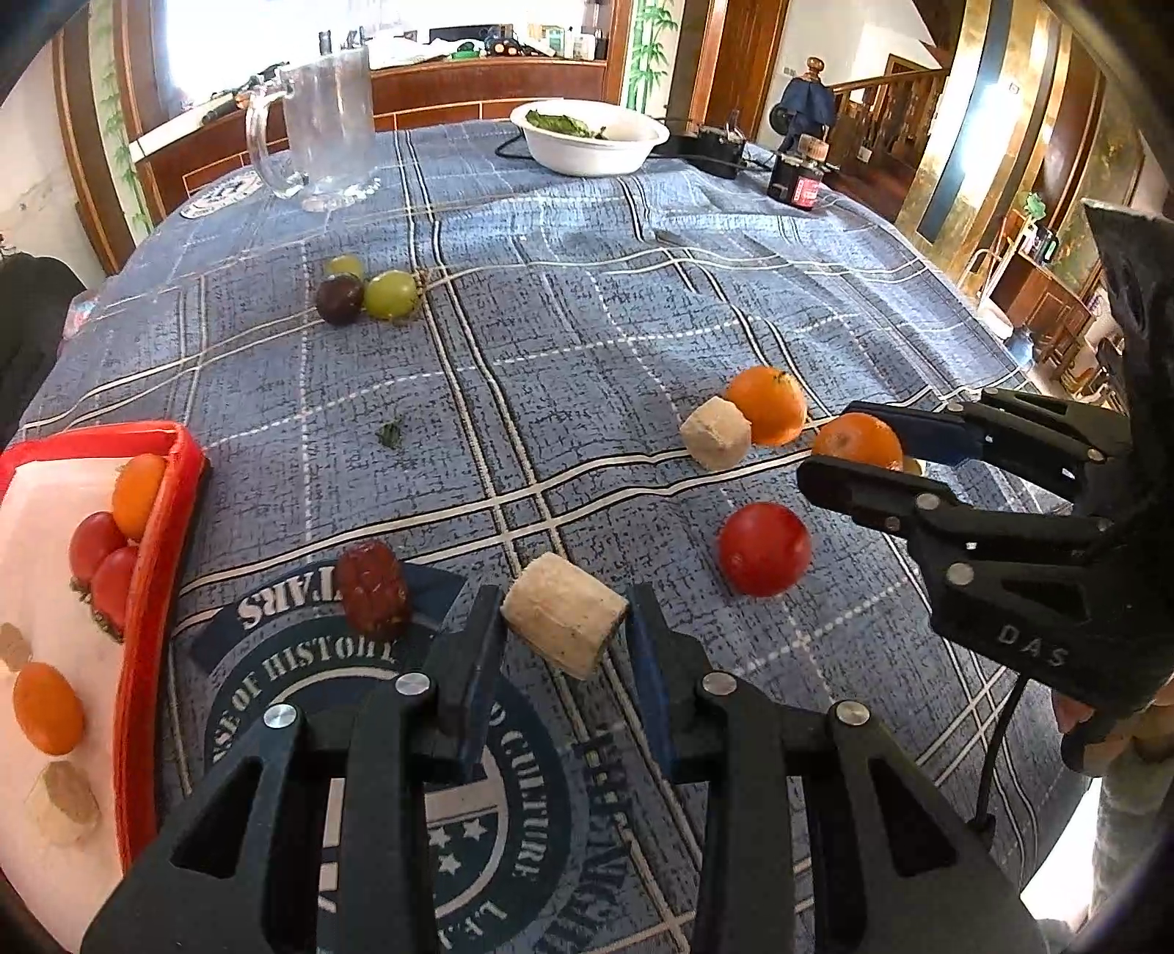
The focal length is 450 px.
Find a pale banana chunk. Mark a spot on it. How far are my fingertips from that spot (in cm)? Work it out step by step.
Where the fingertips would meet: at (563, 599), depth ~ 13.1 cm
Pale banana chunk: at (563, 624), depth ~ 10.3 cm
Forward = object depth - fingertip depth = 10.3 - 13.1 = -2.8 cm
Right of the fingertips ~ 0.0 cm
Down from the fingertips ~ -0.1 cm
Straight-line distance = sqrt(forward**2 + right**2 + down**2) = sqrt((-2.8)**2 + 0.0**2 + (-0.1)**2) = 2.8 cm
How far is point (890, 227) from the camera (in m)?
0.358
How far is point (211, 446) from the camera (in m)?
0.162
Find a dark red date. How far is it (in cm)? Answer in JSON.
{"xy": [372, 591], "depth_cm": 12.2}
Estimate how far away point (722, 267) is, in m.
0.269
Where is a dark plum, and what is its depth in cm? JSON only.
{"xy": [338, 299], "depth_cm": 19.9}
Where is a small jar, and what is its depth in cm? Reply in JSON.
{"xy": [795, 180], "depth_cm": 37.1}
